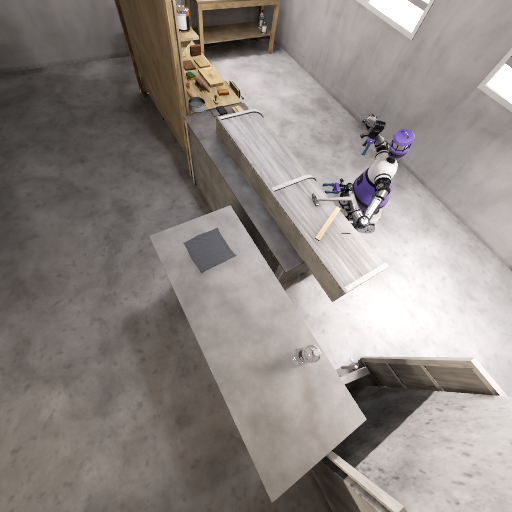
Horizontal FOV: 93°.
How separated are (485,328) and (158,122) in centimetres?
477.9

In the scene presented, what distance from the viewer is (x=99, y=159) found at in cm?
296.1

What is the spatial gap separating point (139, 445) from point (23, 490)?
29.23 inches

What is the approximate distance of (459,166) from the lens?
304.9 cm

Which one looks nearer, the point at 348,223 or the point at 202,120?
the point at 348,223

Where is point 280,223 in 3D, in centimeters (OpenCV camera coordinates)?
(18.3, -24.3, 179.2)

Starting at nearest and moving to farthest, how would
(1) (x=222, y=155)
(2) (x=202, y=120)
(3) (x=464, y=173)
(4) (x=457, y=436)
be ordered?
(4) (x=457, y=436) < (1) (x=222, y=155) < (2) (x=202, y=120) < (3) (x=464, y=173)

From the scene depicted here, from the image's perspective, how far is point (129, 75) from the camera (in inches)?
148.27

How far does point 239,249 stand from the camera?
1693mm

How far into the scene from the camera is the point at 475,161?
9.486ft

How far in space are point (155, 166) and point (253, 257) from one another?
2.163 meters

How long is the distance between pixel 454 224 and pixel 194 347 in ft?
11.963

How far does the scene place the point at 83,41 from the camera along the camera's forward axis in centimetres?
357.7

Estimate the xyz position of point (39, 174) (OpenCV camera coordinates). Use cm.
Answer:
(-248.6, -93.6, 275.5)

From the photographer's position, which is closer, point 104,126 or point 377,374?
point 377,374

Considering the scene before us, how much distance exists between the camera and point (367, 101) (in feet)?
12.232

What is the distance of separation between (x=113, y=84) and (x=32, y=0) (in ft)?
3.645

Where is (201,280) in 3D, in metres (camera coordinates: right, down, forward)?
(-0.354, 0.159, 1.557)

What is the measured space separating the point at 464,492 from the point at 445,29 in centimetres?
402.5

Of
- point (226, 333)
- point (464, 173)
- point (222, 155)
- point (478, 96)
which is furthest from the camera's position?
point (464, 173)

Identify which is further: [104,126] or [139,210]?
[104,126]

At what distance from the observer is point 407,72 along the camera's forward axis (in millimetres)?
3120

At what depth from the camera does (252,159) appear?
1856mm
